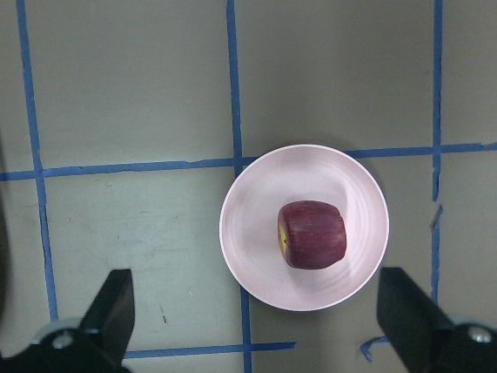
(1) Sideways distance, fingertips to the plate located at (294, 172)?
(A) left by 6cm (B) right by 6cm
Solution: B
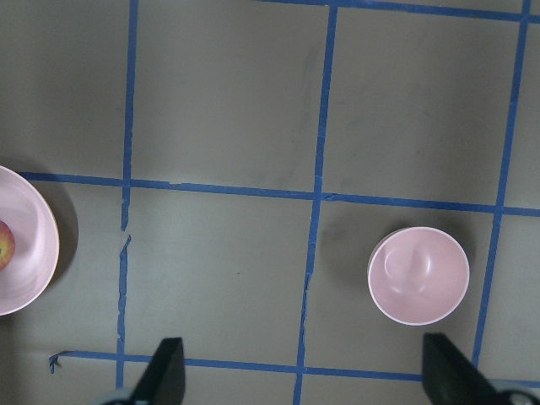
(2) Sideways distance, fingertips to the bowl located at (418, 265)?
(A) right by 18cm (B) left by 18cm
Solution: A
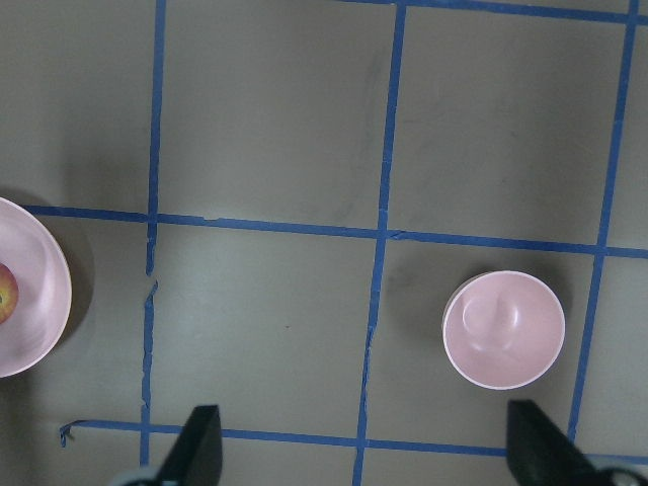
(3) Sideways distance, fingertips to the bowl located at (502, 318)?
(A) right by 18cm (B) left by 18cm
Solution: A
